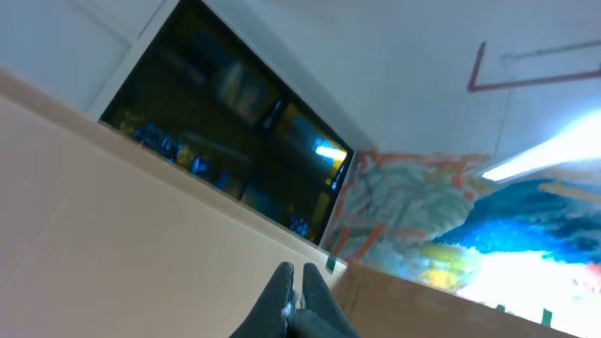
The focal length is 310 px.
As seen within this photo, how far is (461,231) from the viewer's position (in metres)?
1.635

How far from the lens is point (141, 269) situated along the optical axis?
545 mm

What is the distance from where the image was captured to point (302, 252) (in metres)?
0.841

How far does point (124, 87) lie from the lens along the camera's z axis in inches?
52.95

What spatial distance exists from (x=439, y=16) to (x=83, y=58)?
53.63 inches

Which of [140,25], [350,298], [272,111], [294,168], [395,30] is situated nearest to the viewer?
[350,298]

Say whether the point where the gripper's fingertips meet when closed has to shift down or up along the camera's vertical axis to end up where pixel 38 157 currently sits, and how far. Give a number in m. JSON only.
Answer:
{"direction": "up", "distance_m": 0.052}

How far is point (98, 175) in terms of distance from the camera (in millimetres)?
489

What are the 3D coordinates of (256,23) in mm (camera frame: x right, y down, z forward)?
(-209, -694, 1434)

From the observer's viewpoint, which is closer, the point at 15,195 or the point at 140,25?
the point at 15,195

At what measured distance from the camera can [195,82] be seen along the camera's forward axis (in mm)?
1554

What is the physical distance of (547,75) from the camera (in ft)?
3.547

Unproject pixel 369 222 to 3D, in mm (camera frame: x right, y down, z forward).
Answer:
(464, 354, 2064)

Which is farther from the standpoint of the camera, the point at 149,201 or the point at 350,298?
the point at 350,298

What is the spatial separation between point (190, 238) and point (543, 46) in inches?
48.13

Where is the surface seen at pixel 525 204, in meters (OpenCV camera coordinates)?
(1.088, 0.167, 1.461)

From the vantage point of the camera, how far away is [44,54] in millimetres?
1120

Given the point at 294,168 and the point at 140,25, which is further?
the point at 294,168

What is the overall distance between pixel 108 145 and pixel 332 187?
1.961 metres

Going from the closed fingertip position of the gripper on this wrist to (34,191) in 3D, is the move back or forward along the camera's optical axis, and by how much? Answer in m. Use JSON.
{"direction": "forward", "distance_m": 0.337}

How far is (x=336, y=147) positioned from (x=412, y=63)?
1.122 metres

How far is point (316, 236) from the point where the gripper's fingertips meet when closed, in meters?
2.266

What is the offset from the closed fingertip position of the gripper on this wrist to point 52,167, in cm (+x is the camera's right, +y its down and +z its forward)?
(-36.8, -3.7, 35.1)

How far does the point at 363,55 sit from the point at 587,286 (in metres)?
1.329

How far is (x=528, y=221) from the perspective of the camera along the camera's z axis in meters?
1.434

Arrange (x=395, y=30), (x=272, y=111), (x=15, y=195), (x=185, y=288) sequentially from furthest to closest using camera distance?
(x=272, y=111) > (x=395, y=30) > (x=185, y=288) > (x=15, y=195)

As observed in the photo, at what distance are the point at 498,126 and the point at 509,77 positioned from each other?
31.9 centimetres
